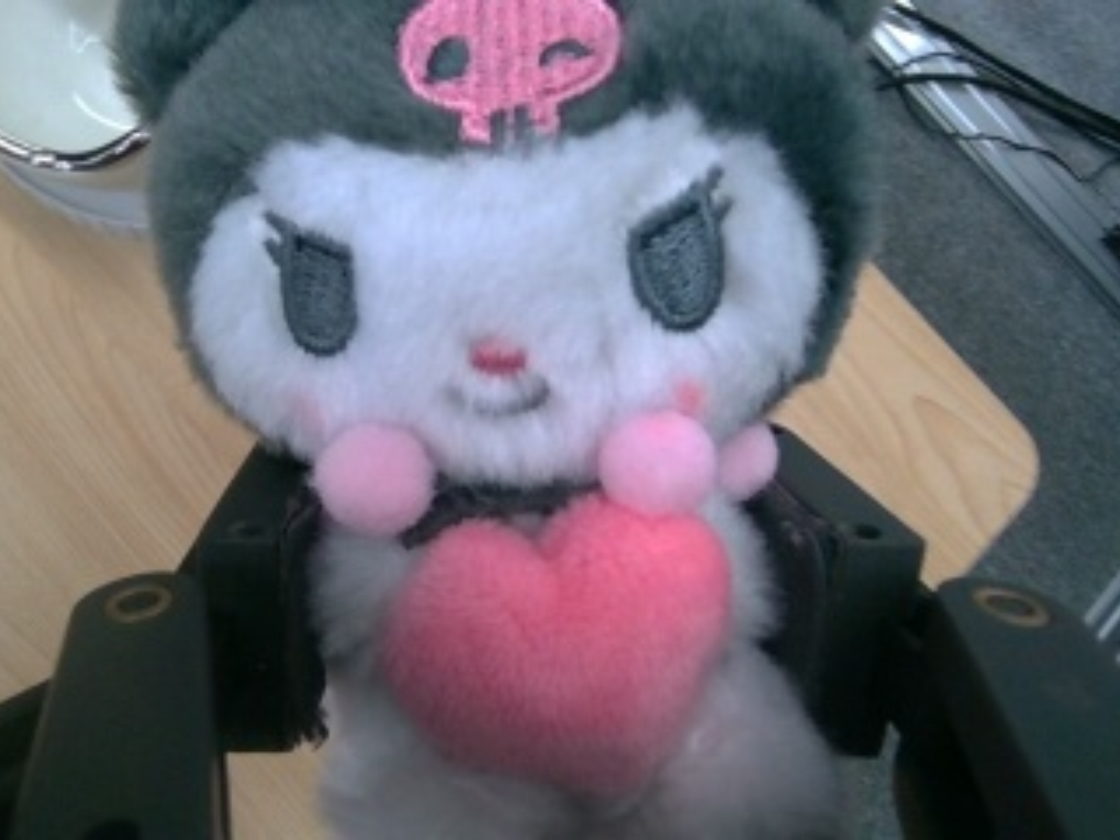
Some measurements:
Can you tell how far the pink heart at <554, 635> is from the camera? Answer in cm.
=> 6.5 cm.
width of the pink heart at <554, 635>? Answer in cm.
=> Roughly 2.8 cm.
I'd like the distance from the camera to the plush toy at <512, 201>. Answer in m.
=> Estimated at 0.064 m.
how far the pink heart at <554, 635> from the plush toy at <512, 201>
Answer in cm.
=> My estimate is 3.7 cm.
